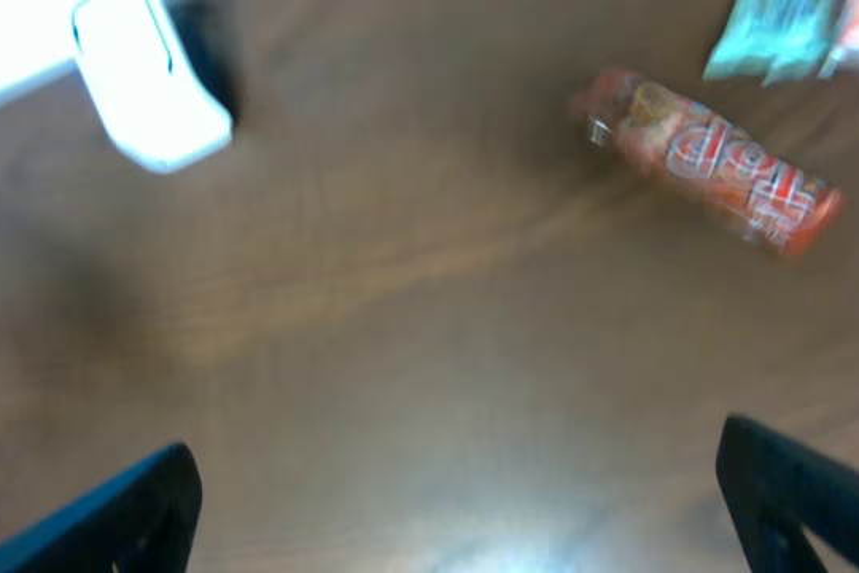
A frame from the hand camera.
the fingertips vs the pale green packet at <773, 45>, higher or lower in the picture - Lower.
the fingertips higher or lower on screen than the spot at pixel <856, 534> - Higher.
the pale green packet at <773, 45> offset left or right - Right: 211 millimetres.
